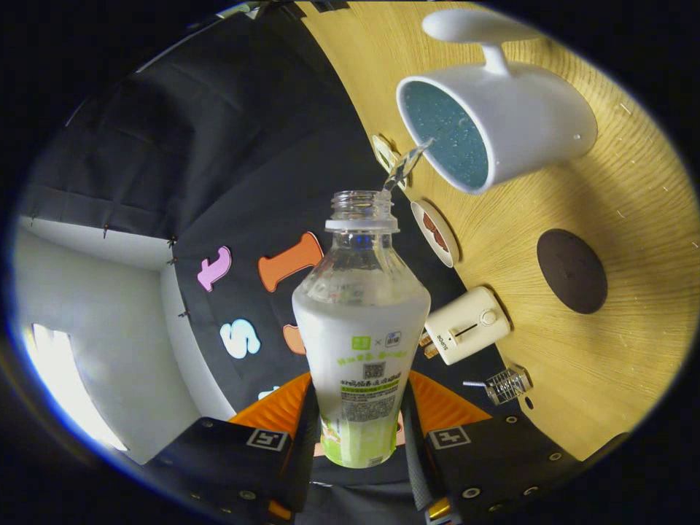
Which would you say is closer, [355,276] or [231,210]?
[355,276]

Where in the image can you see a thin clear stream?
(403, 166)

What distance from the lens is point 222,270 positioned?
106.6 centimetres

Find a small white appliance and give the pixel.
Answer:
[467, 326]

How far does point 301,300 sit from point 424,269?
2.219 ft

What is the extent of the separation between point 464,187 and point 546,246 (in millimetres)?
152

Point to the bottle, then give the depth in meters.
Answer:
(359, 321), 0.078 meters

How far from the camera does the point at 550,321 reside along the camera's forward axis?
21.8cm

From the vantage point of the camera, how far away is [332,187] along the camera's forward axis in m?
0.89

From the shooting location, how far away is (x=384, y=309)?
0.08 m

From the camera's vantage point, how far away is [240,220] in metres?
1.07

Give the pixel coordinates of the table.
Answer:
(623, 240)

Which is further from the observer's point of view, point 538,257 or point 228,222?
point 228,222

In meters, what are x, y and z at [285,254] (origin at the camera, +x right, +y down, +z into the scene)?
(-0.253, -0.039, 0.913)

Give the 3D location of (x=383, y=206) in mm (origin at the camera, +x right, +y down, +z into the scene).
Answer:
(13, -26, 93)

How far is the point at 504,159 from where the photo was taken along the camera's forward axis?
2.75 inches

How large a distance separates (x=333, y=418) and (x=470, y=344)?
0.36 meters

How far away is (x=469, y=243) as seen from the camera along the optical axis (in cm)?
39.5

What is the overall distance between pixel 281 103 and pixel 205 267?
3.430ft

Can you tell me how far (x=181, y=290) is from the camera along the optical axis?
1261mm

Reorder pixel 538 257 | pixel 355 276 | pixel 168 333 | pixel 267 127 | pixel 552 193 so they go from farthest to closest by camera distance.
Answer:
pixel 168 333
pixel 267 127
pixel 538 257
pixel 552 193
pixel 355 276

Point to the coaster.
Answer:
(571,270)

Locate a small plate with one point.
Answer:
(435, 233)
